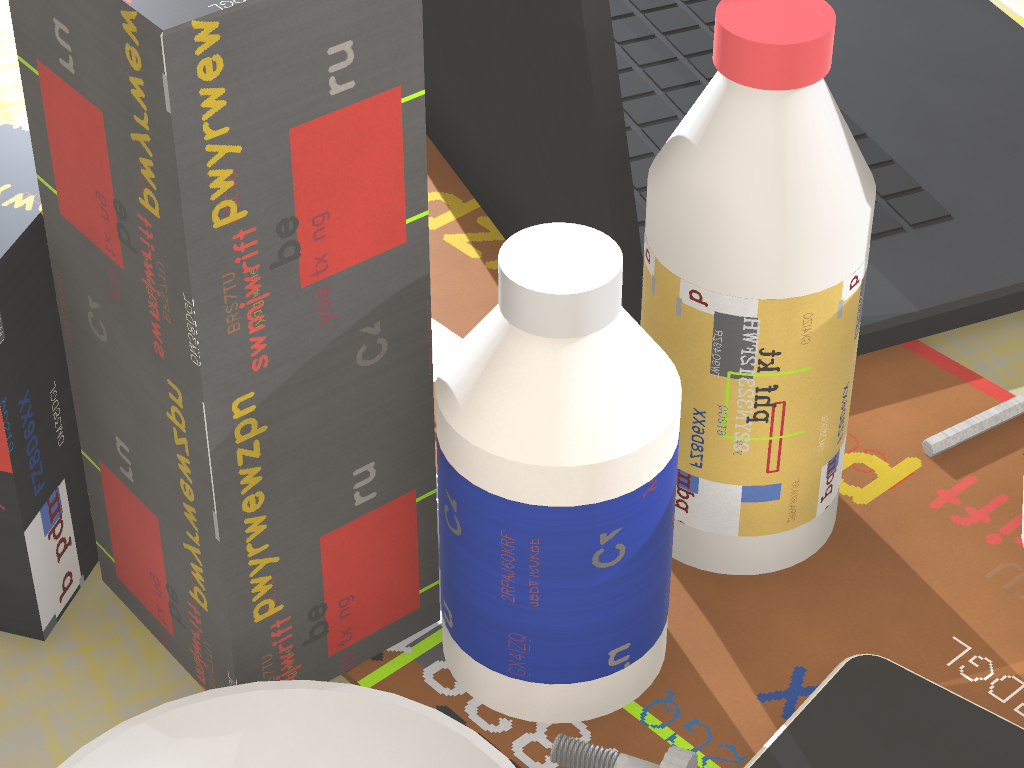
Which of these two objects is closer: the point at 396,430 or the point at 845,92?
the point at 396,430

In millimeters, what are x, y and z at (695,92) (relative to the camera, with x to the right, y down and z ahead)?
(68, -108, 805)

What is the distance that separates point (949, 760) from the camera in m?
0.554

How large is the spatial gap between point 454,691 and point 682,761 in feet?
0.243

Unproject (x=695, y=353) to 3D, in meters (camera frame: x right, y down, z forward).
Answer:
(0.049, -0.008, 0.577)

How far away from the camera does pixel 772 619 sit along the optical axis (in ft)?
1.988

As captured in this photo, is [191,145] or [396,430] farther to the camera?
[396,430]

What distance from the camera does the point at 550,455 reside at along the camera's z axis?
520 millimetres

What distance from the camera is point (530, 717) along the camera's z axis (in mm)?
575

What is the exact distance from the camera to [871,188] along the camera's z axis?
0.566 metres

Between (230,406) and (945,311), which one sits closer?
(230,406)

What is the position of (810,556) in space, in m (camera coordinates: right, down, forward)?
(0.086, 0.050, 0.626)

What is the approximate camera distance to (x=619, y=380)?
52.3 centimetres

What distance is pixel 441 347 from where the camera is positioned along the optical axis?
70.4cm

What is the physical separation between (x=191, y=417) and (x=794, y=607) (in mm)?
191

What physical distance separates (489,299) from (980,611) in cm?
20.3

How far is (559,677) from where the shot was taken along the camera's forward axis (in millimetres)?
564

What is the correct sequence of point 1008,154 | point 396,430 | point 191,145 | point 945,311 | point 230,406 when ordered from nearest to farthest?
point 191,145 < point 230,406 < point 396,430 < point 945,311 < point 1008,154

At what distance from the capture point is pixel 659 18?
0.849m

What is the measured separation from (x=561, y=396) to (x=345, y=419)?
57 millimetres

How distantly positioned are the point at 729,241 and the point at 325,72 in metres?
0.126

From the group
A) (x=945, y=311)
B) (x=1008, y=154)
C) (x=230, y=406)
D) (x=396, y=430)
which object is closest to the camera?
(x=230, y=406)

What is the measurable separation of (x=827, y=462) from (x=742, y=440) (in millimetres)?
32
